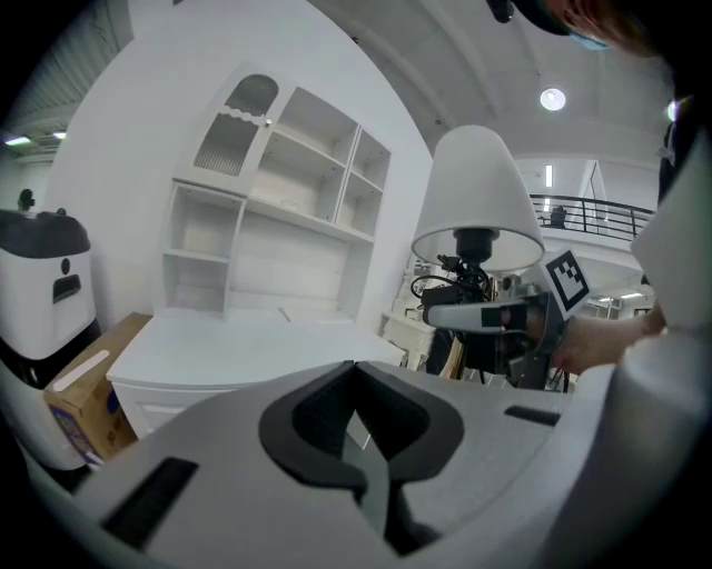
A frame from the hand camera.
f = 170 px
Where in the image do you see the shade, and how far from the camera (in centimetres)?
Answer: (475, 188), 11.2 cm
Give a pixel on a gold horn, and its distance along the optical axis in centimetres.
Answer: Not visible.
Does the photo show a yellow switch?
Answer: No.
